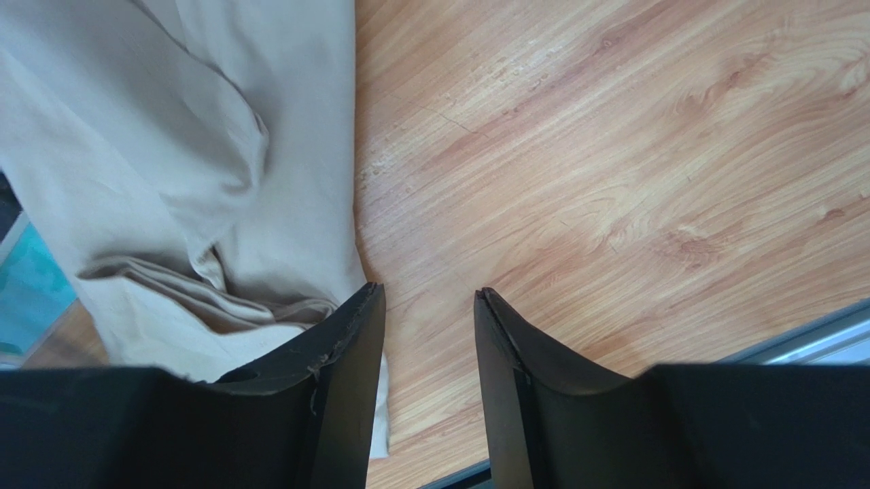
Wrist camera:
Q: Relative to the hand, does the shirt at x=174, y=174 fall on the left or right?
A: Left for the shirt at x=174, y=174.
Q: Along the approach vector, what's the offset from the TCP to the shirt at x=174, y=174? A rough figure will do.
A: 10 centimetres in the pointing direction.
